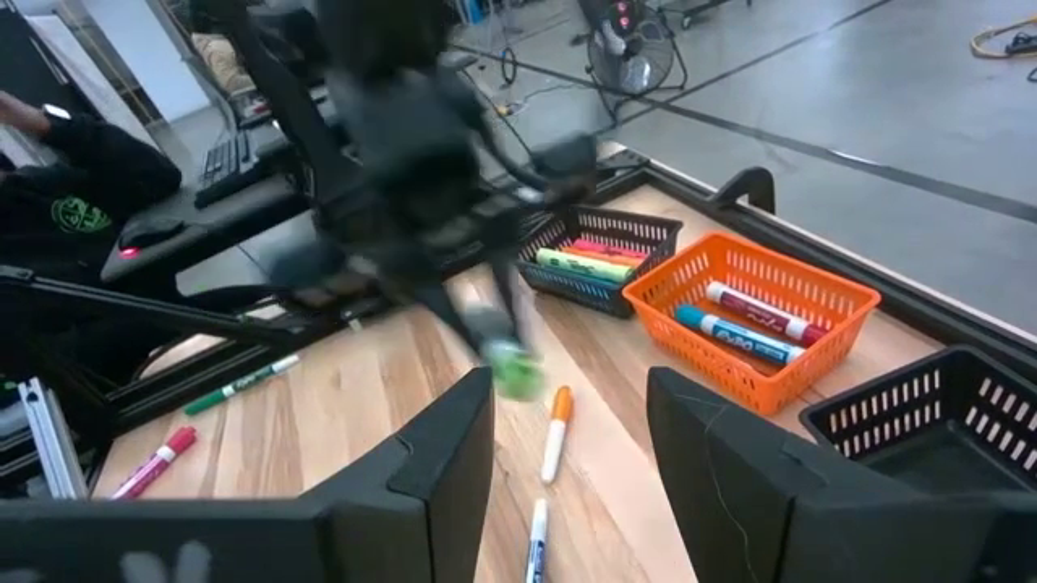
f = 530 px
If you counted objects on each side of the photo's vertical midline, which side's count, left or right, would leave out the orange basket seen at (x=833, y=302)?
left
If you had to point to where the orange basket seen at (x=833, y=302) isn't, would you point right or left of centre?
left
